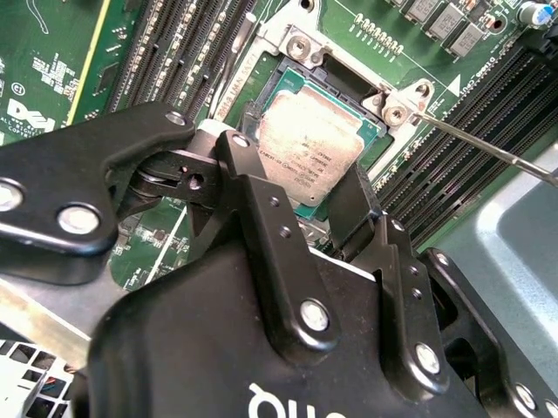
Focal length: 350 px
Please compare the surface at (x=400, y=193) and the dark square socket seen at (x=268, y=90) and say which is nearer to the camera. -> the dark square socket seen at (x=268, y=90)
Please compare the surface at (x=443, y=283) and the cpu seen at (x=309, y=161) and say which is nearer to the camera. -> the surface at (x=443, y=283)
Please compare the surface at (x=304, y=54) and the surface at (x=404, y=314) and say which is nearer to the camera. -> the surface at (x=404, y=314)
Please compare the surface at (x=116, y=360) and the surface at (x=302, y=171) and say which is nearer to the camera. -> the surface at (x=116, y=360)
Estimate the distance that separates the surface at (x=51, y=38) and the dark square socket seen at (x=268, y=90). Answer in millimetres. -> 86 millimeters
